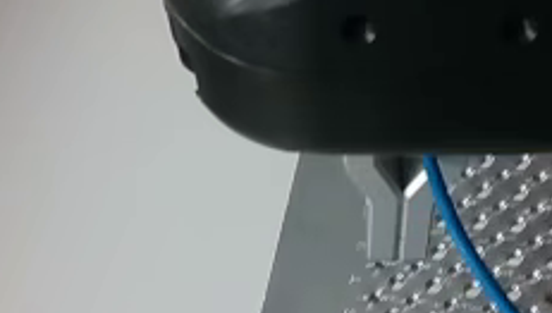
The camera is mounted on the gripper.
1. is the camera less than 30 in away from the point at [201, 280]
yes
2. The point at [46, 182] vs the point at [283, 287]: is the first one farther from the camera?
yes
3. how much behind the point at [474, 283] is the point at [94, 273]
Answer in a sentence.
The depth of the point at [94, 273] exceeds that of the point at [474, 283] by 3.0 in.
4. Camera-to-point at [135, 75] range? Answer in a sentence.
The distance from the camera to the point at [135, 75] is 20.8 in.
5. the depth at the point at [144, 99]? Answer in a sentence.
In camera coordinates, the point at [144, 99] has a depth of 20.1 in.
